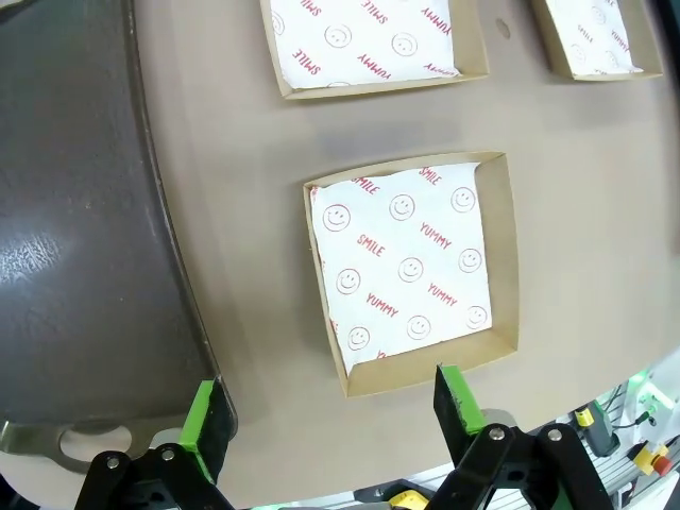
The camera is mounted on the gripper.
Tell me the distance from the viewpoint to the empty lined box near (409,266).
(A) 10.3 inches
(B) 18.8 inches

A

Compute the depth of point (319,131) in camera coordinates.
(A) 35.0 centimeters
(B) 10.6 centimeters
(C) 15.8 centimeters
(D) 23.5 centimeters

D

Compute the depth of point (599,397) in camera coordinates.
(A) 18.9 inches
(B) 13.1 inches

A

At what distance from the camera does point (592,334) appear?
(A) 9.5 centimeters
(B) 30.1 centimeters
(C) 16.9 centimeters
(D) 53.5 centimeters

B

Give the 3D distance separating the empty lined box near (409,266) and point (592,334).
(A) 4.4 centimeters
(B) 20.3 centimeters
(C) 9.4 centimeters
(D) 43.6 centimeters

B

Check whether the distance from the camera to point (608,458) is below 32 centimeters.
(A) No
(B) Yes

A

